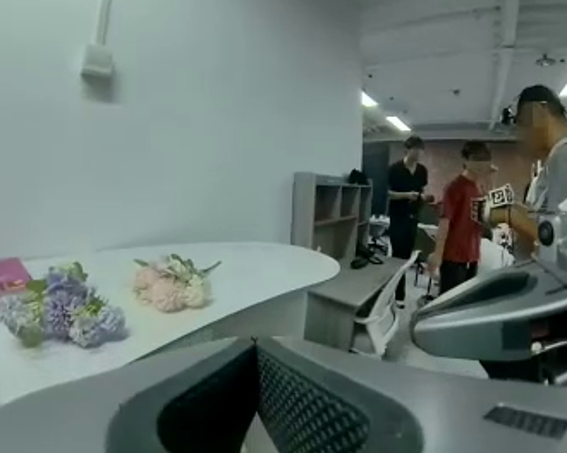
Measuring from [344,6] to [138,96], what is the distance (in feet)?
6.369

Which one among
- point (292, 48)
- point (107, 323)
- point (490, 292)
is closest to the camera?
point (490, 292)

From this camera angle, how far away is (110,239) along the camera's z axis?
70.5cm

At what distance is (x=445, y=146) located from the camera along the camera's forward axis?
509.3 cm

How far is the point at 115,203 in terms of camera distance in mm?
703

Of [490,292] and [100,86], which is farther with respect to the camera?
[100,86]

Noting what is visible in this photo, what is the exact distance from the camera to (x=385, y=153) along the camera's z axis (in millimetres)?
2334

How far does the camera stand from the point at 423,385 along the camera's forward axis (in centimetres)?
6.1

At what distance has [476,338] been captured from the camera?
0.130m

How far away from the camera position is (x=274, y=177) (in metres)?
1.268

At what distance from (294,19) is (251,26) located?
15.92 inches

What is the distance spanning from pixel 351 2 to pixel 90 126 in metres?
2.327

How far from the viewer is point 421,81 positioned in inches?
134.58

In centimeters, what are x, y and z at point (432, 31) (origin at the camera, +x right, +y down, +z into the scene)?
(162.3, -201.7, 214.0)

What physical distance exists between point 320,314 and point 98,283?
1.189 m

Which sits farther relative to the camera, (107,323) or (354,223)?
(354,223)

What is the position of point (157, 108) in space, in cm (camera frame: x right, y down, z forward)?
(-42.0, -39.6, 75.2)

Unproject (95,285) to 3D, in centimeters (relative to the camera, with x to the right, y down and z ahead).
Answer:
(-39.1, 13.1, 45.6)

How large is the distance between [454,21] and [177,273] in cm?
316.6

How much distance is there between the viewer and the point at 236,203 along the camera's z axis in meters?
1.100

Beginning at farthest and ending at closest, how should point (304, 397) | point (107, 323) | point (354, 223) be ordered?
point (354, 223), point (107, 323), point (304, 397)

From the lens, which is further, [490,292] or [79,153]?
[79,153]

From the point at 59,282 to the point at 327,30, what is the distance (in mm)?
1984
